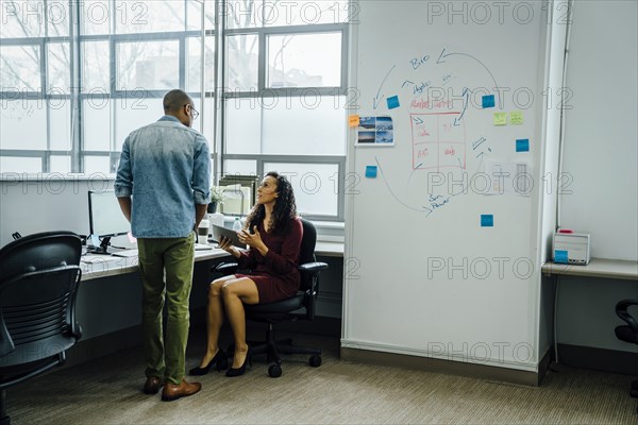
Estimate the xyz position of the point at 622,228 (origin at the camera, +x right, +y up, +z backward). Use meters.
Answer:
(1.68, -0.09, -3.68)

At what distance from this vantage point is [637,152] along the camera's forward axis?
3619 millimetres

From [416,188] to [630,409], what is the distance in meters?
1.48

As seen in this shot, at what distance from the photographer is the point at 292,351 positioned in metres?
3.76

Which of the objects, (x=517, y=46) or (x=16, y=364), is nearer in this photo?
(x=16, y=364)

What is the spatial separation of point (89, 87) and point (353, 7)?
176 centimetres

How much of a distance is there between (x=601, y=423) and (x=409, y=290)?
1132 millimetres

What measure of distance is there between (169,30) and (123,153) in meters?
1.83

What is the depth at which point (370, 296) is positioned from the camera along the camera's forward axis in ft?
12.2

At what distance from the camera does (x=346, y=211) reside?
374 cm

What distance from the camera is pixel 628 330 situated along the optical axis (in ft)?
10.4

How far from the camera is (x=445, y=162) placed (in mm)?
3508

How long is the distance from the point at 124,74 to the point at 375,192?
196cm

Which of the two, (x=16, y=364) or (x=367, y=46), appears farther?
(x=367, y=46)

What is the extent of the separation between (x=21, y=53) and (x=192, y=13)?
1214mm

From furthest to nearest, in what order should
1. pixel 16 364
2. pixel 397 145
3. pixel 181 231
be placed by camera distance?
1. pixel 397 145
2. pixel 181 231
3. pixel 16 364

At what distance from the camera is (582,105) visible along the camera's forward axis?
373cm

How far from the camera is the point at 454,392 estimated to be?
130 inches

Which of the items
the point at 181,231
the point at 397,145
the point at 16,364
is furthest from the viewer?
the point at 397,145

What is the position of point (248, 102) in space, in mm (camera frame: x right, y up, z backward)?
(-491, 764, -4621)

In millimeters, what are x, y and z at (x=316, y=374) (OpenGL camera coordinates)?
(-14, -866, -3557)

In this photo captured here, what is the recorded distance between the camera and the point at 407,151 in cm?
358

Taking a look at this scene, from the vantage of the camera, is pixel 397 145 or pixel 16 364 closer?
pixel 16 364
